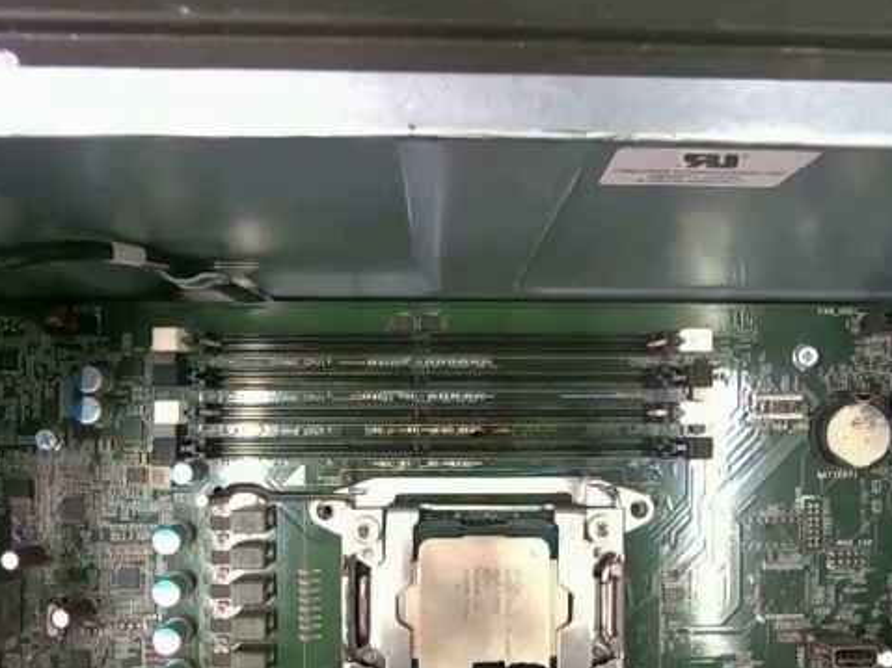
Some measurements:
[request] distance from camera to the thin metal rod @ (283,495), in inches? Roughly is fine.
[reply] I'd say 9 inches.
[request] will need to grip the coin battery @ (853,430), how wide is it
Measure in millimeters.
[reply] I'd say 23 millimeters.
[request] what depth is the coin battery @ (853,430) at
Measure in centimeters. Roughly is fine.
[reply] I'd say 22 centimeters.
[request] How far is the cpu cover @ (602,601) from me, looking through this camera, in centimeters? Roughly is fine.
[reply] It's roughly 22 centimeters from the lens.
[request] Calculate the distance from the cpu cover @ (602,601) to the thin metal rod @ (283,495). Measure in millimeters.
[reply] Estimated: 99 millimeters.
